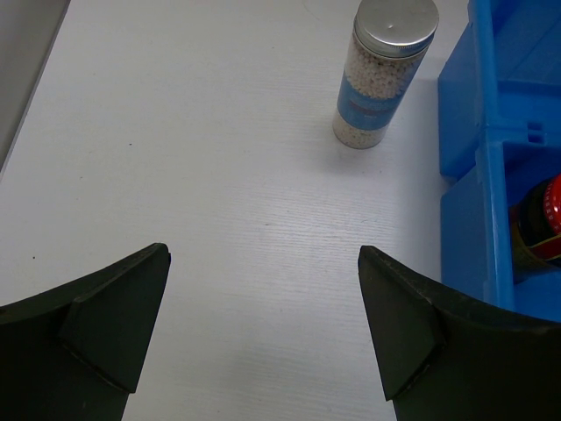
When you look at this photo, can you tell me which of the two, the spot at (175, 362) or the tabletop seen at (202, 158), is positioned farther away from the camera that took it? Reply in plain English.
The tabletop seen at (202, 158) is further away.
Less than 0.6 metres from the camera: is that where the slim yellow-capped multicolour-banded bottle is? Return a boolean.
I don't see a slim yellow-capped multicolour-banded bottle.
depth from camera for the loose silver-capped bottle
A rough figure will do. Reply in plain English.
0.26 metres or so.
